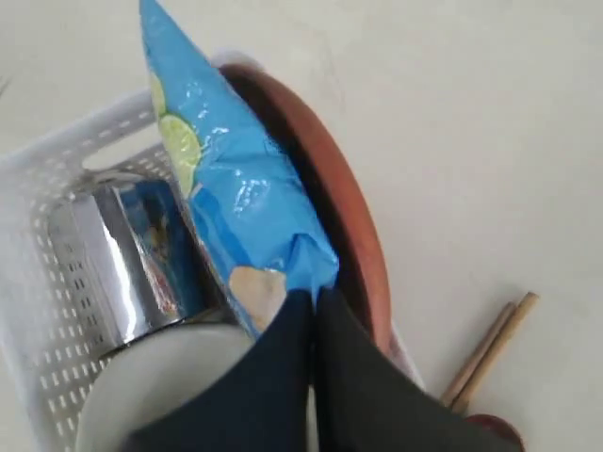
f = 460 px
| the surface at (66, 334) range from camera | 222 millimeters |
| snack bag position in the image | (225, 179) |
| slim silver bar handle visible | no |
